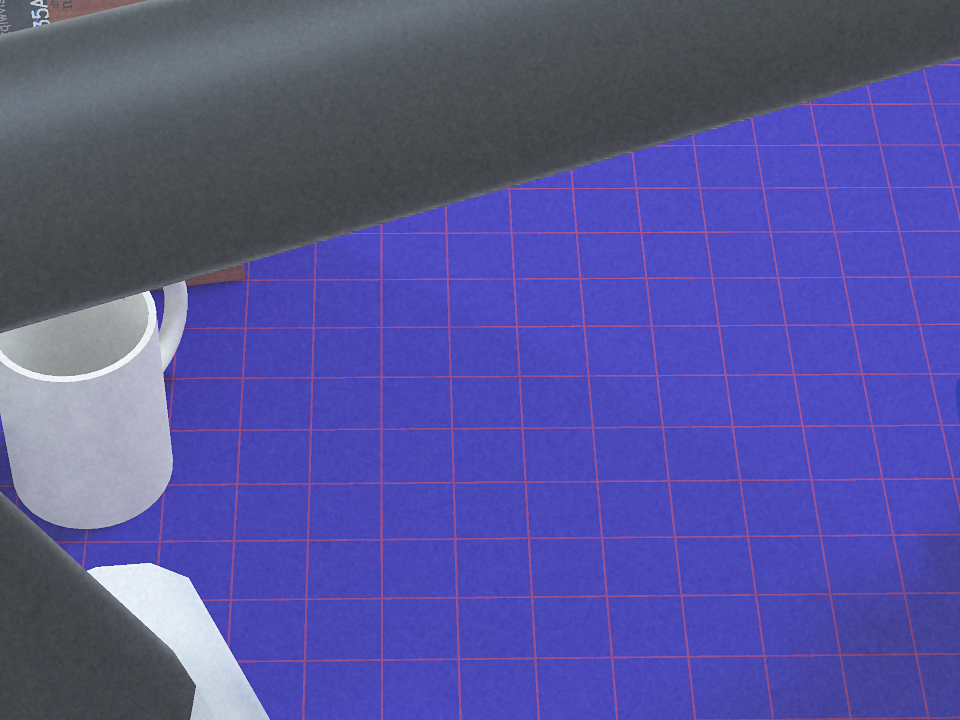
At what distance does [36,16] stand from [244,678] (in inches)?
12.75

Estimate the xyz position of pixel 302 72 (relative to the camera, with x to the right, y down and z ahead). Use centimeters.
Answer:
(-4.3, -7.0, 57.2)

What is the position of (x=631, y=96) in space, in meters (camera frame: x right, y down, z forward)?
(0.040, -0.069, 0.615)

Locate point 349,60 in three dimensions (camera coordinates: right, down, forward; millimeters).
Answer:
(-32, -74, 577)

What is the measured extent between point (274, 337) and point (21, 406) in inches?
6.26

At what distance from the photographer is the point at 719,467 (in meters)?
1.02

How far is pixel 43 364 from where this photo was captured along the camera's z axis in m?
1.00

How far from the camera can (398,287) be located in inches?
42.95

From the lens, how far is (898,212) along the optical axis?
3.720 ft

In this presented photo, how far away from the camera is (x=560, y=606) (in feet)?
3.17

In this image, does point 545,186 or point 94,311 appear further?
point 545,186

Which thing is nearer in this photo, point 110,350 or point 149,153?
point 149,153

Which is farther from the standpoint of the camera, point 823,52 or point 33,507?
point 33,507

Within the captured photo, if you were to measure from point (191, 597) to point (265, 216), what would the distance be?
25.0cm

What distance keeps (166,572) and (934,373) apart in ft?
1.37

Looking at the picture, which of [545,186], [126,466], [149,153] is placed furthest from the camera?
[545,186]

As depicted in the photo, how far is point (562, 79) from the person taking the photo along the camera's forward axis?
1.973ft

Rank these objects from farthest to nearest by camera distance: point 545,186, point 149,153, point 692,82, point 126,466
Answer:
point 545,186
point 126,466
point 692,82
point 149,153

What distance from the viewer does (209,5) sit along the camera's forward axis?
578 millimetres

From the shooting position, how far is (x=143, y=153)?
1.823ft

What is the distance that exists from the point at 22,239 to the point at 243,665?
1.389 ft

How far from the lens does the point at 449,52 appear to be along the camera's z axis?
0.59 m

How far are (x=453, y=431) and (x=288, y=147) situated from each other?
0.47 metres
